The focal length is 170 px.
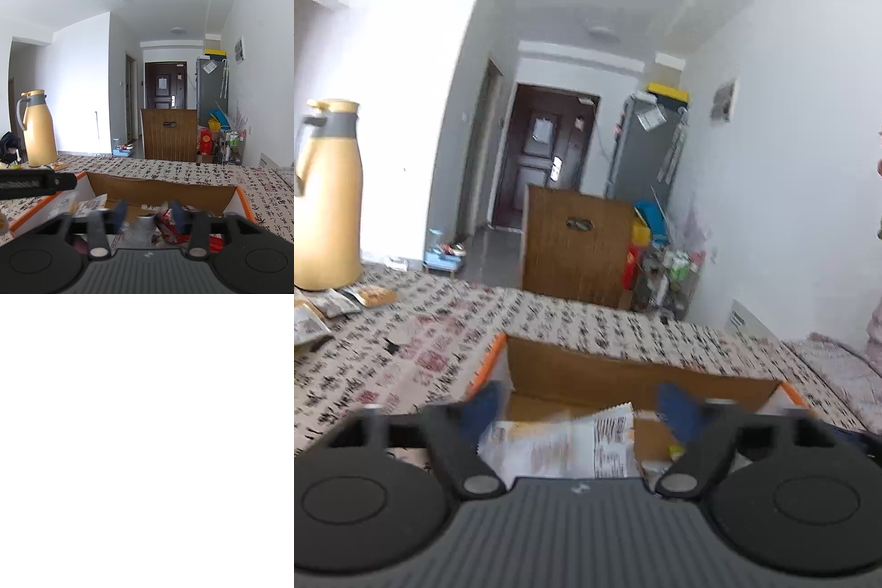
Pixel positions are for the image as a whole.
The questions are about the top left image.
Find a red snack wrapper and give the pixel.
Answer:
(171, 230)

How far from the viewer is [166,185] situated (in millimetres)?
312

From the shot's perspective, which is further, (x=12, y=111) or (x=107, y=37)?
(x=12, y=111)

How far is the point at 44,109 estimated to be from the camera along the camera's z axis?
0.573m

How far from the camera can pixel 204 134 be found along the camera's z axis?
5.849 ft

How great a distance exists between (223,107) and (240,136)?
1109 mm

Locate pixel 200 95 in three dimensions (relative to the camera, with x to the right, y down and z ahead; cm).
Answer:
(91.8, -90.4, 273.6)

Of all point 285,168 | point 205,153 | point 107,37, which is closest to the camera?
point 285,168

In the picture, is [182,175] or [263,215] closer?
[263,215]

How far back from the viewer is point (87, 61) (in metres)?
2.515

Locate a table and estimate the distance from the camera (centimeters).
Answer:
[262,203], 31.7 centimeters

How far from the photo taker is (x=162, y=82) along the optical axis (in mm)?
4432

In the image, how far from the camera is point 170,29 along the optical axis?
3.053 meters

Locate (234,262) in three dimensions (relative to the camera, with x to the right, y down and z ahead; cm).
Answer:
(3.0, 3.9, 4.2)

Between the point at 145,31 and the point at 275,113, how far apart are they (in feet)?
11.378

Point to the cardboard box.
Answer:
[162,192]

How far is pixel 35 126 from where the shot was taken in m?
0.544

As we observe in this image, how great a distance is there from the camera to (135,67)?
150.01 inches

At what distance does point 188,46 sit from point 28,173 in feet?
15.488

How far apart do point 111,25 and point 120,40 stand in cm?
45.4
